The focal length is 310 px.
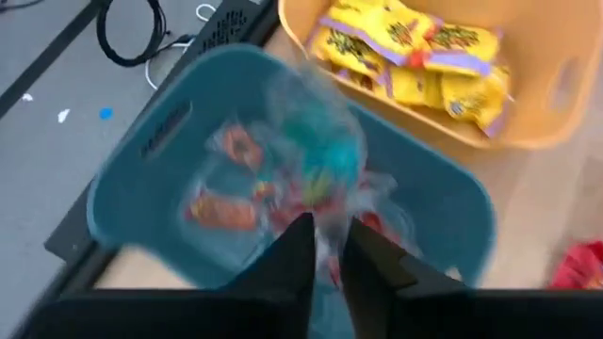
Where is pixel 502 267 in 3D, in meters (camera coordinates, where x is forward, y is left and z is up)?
(0.233, -0.153, -0.074)

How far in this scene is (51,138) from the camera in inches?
45.94

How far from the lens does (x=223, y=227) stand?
9.04 inches

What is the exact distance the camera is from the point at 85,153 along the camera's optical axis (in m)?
1.15

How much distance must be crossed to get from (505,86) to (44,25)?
1.77 meters

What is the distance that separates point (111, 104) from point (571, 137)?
4.597 ft

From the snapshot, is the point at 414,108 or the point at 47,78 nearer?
the point at 414,108

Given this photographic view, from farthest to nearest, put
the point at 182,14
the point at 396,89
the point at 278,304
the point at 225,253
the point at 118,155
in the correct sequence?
the point at 182,14
the point at 396,89
the point at 225,253
the point at 118,155
the point at 278,304

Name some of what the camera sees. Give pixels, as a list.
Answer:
- clear-wrapped sweet [316,150]

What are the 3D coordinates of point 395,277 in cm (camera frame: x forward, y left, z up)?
(6.2, -1.9, -2.1)

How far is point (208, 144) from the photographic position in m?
0.23

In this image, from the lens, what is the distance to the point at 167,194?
21.6 centimetres

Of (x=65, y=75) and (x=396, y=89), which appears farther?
(x=65, y=75)

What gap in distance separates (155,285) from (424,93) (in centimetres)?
25.9

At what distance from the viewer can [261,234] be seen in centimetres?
22.8

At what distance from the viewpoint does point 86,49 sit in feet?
4.21

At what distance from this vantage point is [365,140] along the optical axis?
20.2 centimetres

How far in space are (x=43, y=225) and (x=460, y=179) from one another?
54.02 inches
